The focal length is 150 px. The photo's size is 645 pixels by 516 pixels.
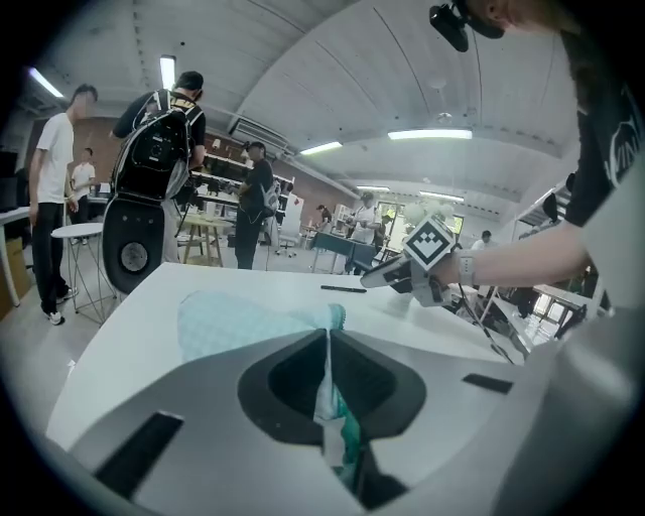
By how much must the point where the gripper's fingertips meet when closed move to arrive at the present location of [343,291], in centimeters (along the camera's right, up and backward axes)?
(3.9, -4.3, -30.6)

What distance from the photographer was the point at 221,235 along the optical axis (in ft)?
9.95

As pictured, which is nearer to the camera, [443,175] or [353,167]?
[443,175]

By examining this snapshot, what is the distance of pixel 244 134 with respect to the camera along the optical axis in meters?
2.72

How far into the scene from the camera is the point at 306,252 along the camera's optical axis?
13.966 feet

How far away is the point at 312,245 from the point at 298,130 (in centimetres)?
268.5

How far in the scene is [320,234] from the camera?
2461 millimetres

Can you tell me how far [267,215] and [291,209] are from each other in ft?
9.61

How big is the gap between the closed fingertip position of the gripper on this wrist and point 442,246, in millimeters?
211

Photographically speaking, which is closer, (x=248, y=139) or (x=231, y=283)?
(x=231, y=283)

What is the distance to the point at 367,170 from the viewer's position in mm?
4215

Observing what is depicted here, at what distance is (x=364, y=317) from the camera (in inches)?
12.15

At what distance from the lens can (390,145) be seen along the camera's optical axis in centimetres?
259.9

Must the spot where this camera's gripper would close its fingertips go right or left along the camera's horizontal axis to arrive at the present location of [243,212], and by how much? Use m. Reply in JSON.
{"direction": "left", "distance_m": 0.806}

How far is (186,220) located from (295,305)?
1.51 m

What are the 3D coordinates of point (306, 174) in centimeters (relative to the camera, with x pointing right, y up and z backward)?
(-60.1, 258.1, -439.5)

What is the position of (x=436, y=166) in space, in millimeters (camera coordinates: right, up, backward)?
(2503, 2052, -2692)

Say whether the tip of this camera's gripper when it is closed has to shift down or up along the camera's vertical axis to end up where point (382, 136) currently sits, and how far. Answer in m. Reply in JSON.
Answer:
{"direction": "up", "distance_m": 2.212}

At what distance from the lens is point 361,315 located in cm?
31.5

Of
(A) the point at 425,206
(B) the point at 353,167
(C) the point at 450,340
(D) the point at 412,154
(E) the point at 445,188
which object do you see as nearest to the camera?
(C) the point at 450,340

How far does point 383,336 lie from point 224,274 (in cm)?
37.7

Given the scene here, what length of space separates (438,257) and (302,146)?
4.60 meters

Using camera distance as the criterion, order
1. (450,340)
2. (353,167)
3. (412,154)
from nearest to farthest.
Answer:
(450,340) < (412,154) < (353,167)

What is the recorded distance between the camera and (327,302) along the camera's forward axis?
1.102 feet

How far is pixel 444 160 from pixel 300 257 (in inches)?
153.68

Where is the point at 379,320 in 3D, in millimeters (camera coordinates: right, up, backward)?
(116, -139, -308)

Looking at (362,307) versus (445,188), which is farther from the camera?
(445,188)
